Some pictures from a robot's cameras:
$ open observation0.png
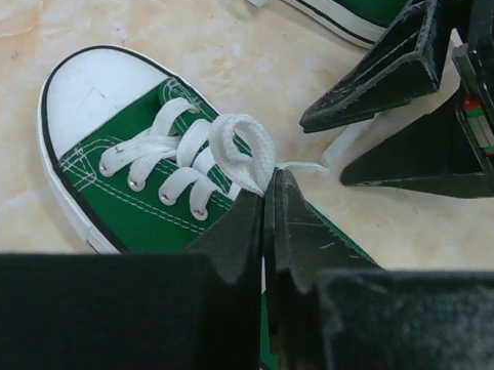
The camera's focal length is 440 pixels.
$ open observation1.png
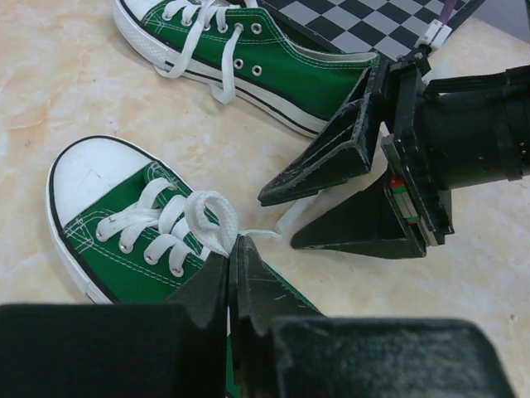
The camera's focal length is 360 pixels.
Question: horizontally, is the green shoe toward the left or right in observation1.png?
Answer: Left

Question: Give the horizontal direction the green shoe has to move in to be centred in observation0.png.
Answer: Right

